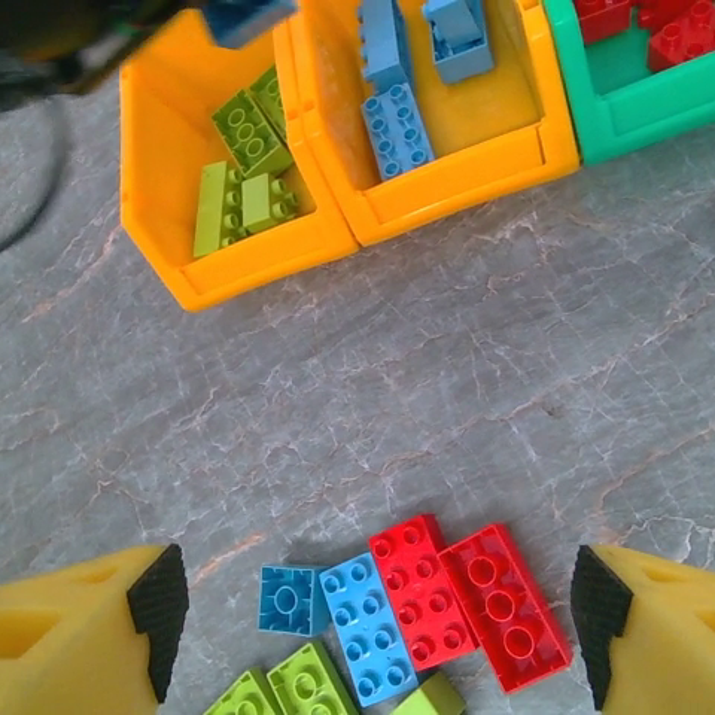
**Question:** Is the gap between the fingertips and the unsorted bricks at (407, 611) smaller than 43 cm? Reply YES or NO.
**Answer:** YES

